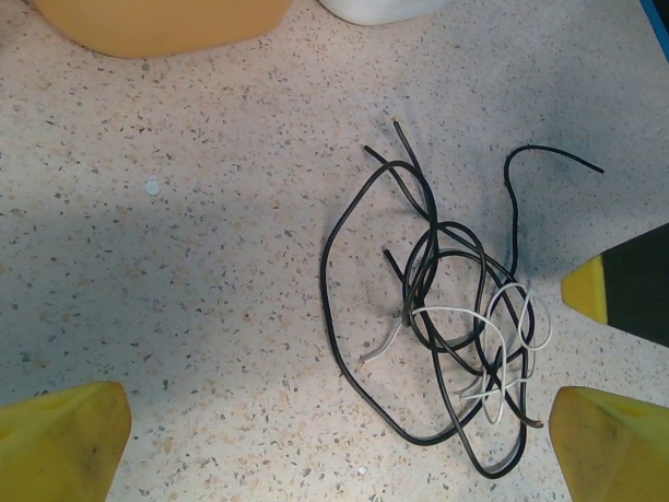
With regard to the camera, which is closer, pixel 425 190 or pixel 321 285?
pixel 321 285

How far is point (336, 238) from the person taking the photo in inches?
9.71

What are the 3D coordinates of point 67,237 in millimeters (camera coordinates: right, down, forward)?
(-118, -6, 185)

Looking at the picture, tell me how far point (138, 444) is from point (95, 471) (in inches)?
4.01

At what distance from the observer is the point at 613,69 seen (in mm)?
481

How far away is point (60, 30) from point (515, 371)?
1.049 feet

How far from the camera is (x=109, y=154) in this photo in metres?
0.205

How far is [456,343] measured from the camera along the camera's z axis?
261 mm

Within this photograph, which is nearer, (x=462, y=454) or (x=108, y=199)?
(x=108, y=199)

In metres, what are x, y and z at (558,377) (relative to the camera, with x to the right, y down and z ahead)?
(0.153, 0.087, 0.290)

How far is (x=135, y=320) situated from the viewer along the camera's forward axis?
187 mm

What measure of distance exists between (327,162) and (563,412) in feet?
0.657

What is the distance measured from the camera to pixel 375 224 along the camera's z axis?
0.860 feet

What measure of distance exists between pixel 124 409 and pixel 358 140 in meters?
0.222

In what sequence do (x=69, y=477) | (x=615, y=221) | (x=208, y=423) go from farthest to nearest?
(x=615, y=221) > (x=208, y=423) > (x=69, y=477)

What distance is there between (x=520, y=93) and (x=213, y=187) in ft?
0.982

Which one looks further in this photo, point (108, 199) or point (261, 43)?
point (261, 43)

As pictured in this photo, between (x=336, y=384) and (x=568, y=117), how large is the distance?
0.350m

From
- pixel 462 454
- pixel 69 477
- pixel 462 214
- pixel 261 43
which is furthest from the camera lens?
pixel 462 214

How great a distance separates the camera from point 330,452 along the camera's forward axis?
206mm

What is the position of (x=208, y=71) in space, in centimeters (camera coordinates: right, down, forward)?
(-7.3, -10.3, 24.4)

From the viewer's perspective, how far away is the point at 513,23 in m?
0.414

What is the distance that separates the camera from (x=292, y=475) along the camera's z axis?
0.195 metres
